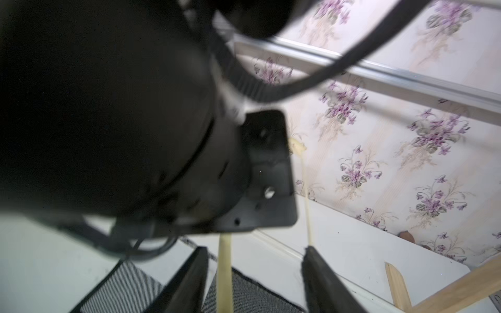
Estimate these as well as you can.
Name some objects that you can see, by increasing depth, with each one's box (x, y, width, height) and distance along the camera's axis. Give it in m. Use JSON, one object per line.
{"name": "wooden stick", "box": [385, 262, 27, 50], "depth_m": 0.372}
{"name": "brown round object", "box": [398, 231, 17, 12], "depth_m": 0.550}

